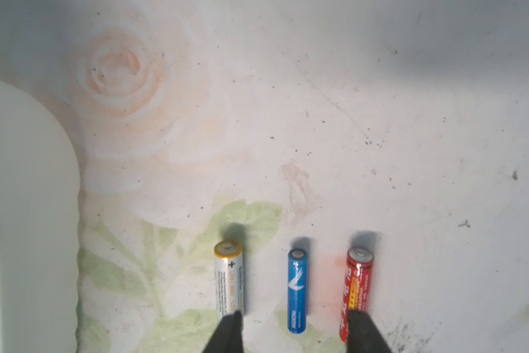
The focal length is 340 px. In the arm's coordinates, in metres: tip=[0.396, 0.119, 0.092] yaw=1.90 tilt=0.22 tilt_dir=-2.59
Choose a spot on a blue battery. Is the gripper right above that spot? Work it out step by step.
Blue battery: at (296, 255)
Going straight down, the gripper lands at: (293, 195)
Gap right in the image ≈ 0.003 m
Gap up in the image ≈ -0.029 m
Image right, in the arm's axes = (cos(yaw), sin(yaw)) = (cos(1.90), sin(1.90)) = (-0.323, 0.946)
Image up, in the arm's axes = (-sin(yaw), cos(yaw)) = (-0.946, -0.323)
Move = gap right * image right + gap up * image up = 0.003 * (-0.323, 0.946) + (-0.029) * (-0.946, -0.323) = (0.026, 0.012) m
Goal = tip + move = (0.396, 0.119) + (0.026, 0.012) = (0.422, 0.131) m
Length of the move = sqrt(0.026^2 + 0.012^2) = 0.029 m
Lined up (within 0.02 m)? 0.029 >= 0.02, so no
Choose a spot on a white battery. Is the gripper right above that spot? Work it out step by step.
White battery: at (229, 263)
Going straight down, the gripper lands at: (293, 195)
Gap right in the image ≈ -0.031 m
Gap up in the image ≈ -0.029 m
Image right, in the arm's axes = (cos(yaw), sin(yaw)) = (cos(1.90), sin(1.90)) = (-0.323, 0.946)
Image up, in the arm's axes = (-sin(yaw), cos(yaw)) = (-0.946, -0.323)
Move = gap right * image right + gap up * image up = -0.031 * (-0.323, 0.946) + (-0.029) * (-0.946, -0.323) = (0.037, -0.020) m
Goal = tip + move = (0.396, 0.119) + (0.037, -0.020) = (0.433, 0.099) m
Length of the move = sqrt(0.037^2 + (-0.020)^2) = 0.042 m
Lined up (within 0.02 m)? 0.042 >= 0.02, so no
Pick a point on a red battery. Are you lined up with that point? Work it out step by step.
Red battery: at (360, 257)
Going straight down, the gripper lands at: (293, 195)
Gap right in the image ≈ 0.035 m
Gap up in the image ≈ -0.028 m
Image right, in the arm's axes = (cos(yaw), sin(yaw)) = (cos(1.90), sin(1.90)) = (-0.323, 0.946)
Image up, in the arm's axes = (-sin(yaw), cos(yaw)) = (-0.946, -0.323)
Move = gap right * image right + gap up * image up = 0.035 * (-0.323, 0.946) + (-0.028) * (-0.946, -0.323) = (0.015, 0.042) m
Goal = tip + move = (0.396, 0.119) + (0.015, 0.042) = (0.411, 0.161) m
Length of the move = sqrt(0.015^2 + 0.042^2) = 0.045 m
Lined up (within 0.02 m)? 0.045 >= 0.02, so no
